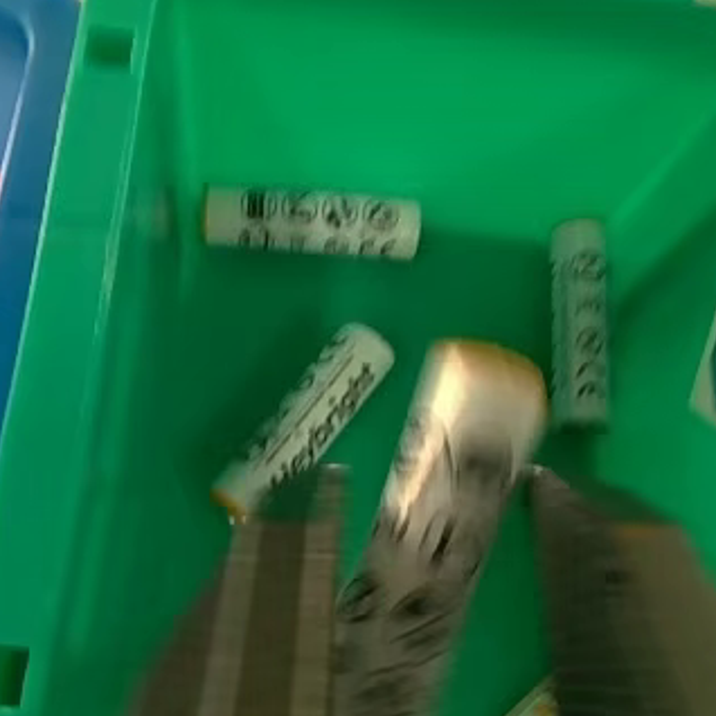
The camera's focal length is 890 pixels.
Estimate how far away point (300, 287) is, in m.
0.205
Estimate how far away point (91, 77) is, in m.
0.123
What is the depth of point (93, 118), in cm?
12.1
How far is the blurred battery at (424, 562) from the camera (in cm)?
10.6
